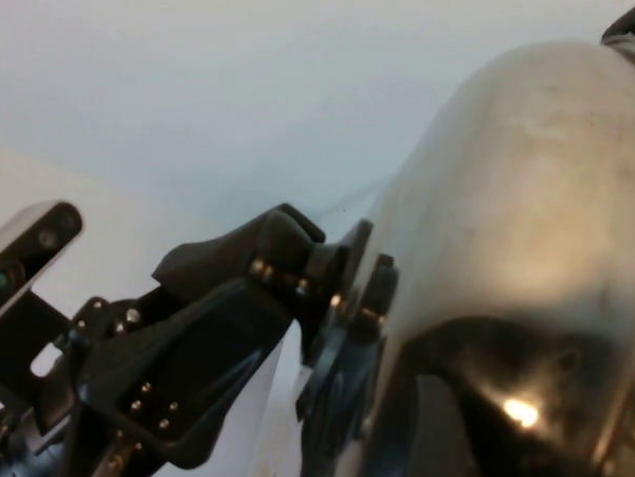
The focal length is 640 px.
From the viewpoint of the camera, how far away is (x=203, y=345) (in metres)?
0.209

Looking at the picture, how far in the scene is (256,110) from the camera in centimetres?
79.7

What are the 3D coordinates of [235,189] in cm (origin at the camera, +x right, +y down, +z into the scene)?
(-12.3, -7.4, 96.0)

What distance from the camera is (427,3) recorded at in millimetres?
608

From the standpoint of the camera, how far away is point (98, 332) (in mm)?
254

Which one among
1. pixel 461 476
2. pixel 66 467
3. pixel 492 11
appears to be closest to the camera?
pixel 461 476

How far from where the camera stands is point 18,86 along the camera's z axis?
29.75 inches

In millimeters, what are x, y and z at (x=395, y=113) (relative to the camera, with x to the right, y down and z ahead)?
(94, -151, 781)

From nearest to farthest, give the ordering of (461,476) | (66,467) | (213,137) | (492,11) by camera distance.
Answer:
(461,476), (66,467), (492,11), (213,137)

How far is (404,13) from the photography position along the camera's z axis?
2.054 ft

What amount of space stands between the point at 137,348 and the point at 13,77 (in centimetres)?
64.1

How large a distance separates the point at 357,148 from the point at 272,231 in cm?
66.4

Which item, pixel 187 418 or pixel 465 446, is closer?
pixel 465 446

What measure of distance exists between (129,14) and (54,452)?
0.519m

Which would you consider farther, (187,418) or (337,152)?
(337,152)

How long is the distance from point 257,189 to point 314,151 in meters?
0.131

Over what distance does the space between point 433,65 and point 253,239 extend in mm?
518

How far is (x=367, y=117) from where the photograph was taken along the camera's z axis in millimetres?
795

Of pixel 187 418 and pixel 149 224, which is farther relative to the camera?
pixel 149 224

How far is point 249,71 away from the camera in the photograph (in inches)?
28.90

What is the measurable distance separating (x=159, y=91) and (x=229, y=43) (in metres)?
0.122

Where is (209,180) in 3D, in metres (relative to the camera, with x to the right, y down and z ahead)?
(-0.158, -0.084, 0.938)

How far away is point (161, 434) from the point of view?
216 millimetres
